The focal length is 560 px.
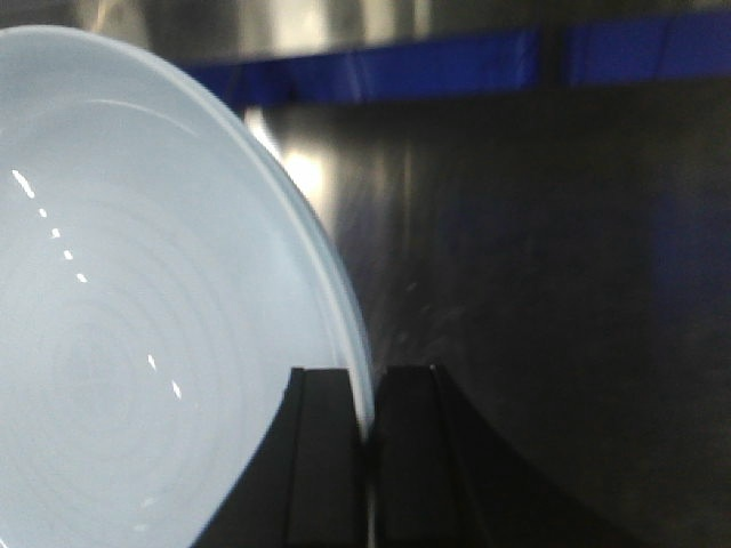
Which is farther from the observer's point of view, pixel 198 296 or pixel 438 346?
pixel 438 346

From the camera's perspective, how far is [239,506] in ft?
0.245

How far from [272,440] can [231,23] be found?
34.8 cm

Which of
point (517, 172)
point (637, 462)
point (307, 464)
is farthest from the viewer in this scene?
point (517, 172)

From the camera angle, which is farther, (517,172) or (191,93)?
(517,172)

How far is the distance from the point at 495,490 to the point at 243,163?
0.289ft

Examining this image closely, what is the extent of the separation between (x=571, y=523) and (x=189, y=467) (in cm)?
13.8

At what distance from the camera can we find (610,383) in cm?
25.8

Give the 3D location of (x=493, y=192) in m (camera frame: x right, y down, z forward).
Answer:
(0.079, -0.038, 0.348)

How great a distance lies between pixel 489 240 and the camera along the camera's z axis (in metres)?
0.328

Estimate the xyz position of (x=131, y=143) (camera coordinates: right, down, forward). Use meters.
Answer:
(-0.069, -0.033, 0.169)

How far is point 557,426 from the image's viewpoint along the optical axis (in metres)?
0.252

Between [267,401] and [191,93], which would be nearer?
[191,93]

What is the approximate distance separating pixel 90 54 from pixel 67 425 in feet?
0.400

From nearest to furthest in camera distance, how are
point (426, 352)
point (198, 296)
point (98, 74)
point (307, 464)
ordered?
point (307, 464) < point (98, 74) < point (198, 296) < point (426, 352)

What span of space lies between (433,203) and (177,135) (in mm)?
225

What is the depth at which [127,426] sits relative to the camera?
0.183 metres

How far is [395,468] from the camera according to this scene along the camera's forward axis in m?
0.083

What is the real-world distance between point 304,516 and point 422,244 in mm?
272

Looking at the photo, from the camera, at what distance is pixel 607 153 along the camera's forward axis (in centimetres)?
34.3

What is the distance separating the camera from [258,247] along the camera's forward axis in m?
0.151

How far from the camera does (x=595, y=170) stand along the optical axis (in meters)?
0.338

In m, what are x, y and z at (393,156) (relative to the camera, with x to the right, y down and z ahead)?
(0.019, -0.067, 0.389)
